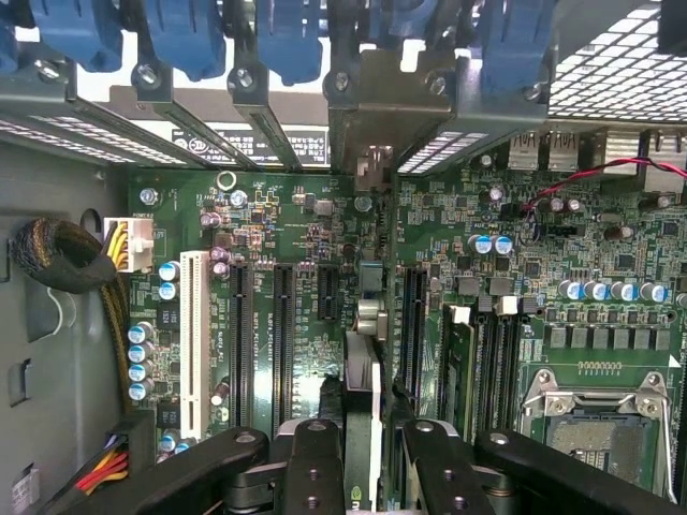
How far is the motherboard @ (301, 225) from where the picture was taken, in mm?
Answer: ~200 millimetres
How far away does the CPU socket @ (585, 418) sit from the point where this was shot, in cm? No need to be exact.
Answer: ~21 centimetres
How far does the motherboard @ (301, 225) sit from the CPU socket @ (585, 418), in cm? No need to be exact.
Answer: ~17 centimetres
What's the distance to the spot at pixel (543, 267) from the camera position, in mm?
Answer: ~204 millimetres
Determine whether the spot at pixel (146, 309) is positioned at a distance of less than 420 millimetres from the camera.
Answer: yep
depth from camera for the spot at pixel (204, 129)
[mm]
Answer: ~118 millimetres
